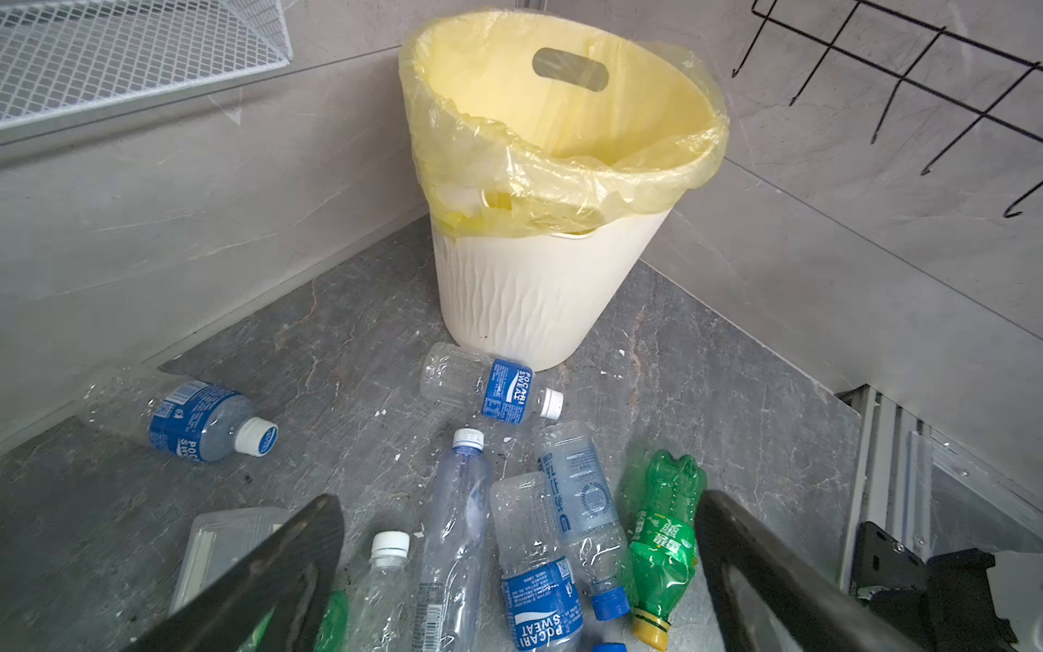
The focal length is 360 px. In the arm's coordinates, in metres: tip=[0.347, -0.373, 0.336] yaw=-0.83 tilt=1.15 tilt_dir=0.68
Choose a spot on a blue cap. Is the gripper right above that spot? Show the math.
Blue cap: at (610, 603)
Going straight down, the gripper lands at: (472, 592)
Gap right in the picture ≈ 0.121 m
Gap up in the picture ≈ -0.007 m
Picture right, in the arm's axes = (cos(yaw), sin(yaw)) = (cos(-0.83), sin(-0.83)) = (0.675, -0.738)
Picture up, in the arm's axes = (-sin(yaw), cos(yaw)) = (0.738, 0.675)
Move = gap right * picture right + gap up * picture up = 0.121 * (0.675, -0.738) + (-0.007) * (0.738, 0.675) = (0.077, -0.094) m
Target = tip + move = (0.347, -0.373) + (0.077, -0.094) = (0.424, -0.467) m
Length of the move = sqrt(0.077^2 + (-0.094)^2) = 0.122 m
Lined up (within 0.02 m)? 0.122 >= 0.02, so no
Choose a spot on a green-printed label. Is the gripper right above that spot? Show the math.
Green-printed label: at (668, 535)
Going straight down, the gripper lands at: (472, 592)
Gap right in the picture ≈ 0.182 m
Gap up in the picture ≈ 0.040 m
Picture right, in the arm's axes = (cos(yaw), sin(yaw)) = (cos(-0.83), sin(-0.83)) = (0.675, -0.738)
Picture up, in the arm's axes = (-sin(yaw), cos(yaw)) = (0.738, 0.675)
Move = gap right * picture right + gap up * picture up = 0.182 * (0.675, -0.738) + 0.040 * (0.738, 0.675) = (0.152, -0.107) m
Target = tip + move = (0.347, -0.373) + (0.152, -0.107) = (0.499, -0.480) m
Length of the move = sqrt(0.152^2 + (-0.107)^2) = 0.186 m
Lined up (within 0.02 m)? 0.186 >= 0.02, so no
